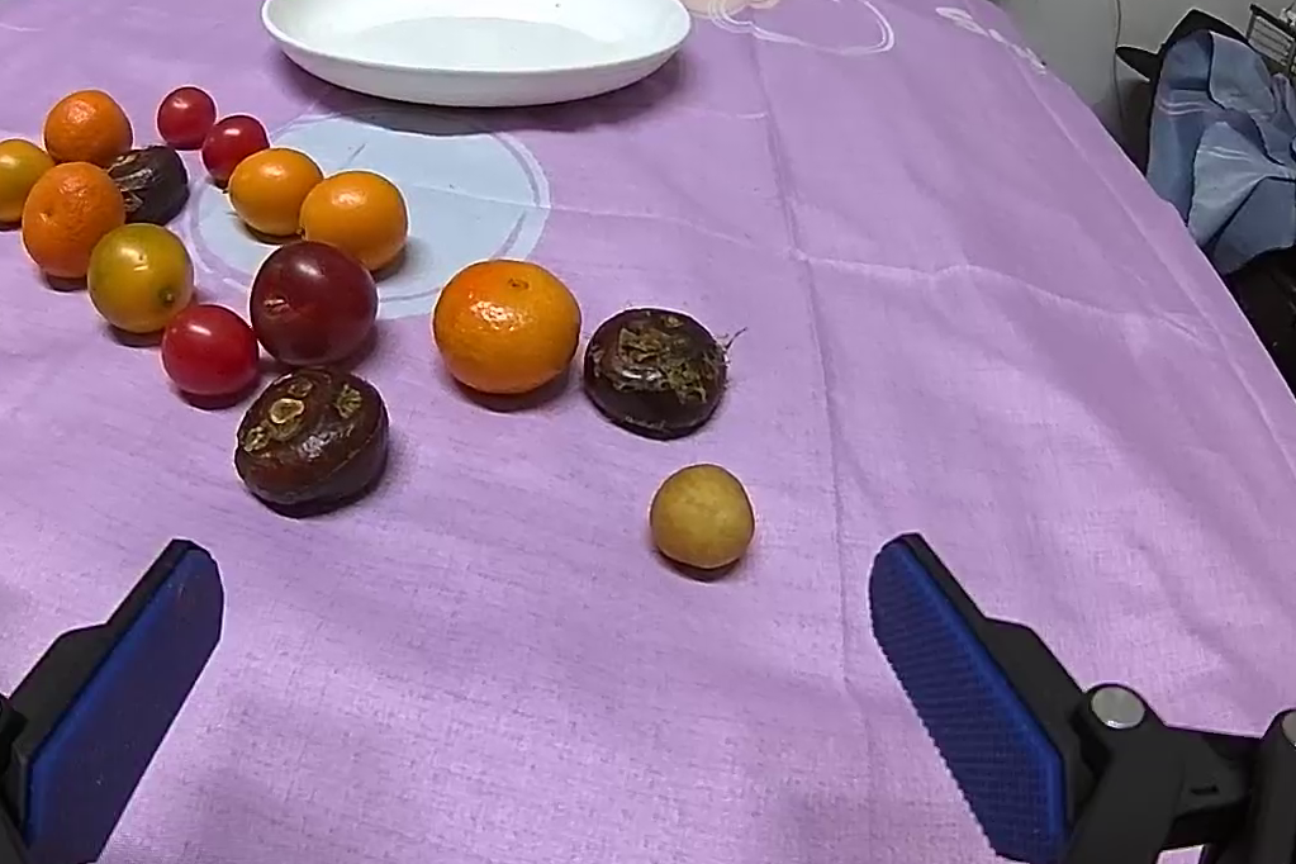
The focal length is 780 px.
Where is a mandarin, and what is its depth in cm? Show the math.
Location: (507, 326)
Edges: (430, 323), (580, 334)
Span in pixels = sqrt((580 - 430)^2 + (334 - 323)^2) = 150 px
Actual span: about 4.4 cm
Depth = focal length * actual span / span in pixels = 780 * 4.4 / 150 = 22.9 cm
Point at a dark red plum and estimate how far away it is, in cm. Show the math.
Location: (311, 300)
Edges: (250, 304), (378, 304)
Span in pixels = 378 - 250 = 128 px
Actual span: about 4.0 cm
Depth = focal length * actual span / span in pixels = 780 * 4.0 / 128 = 24.4 cm
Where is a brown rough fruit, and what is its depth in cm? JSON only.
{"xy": [311, 436], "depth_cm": 19.4}
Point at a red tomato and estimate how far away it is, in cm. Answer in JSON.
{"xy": [209, 351], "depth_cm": 21.8}
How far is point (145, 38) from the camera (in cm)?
45.5
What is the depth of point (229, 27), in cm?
47.2
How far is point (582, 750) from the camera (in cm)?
15.0
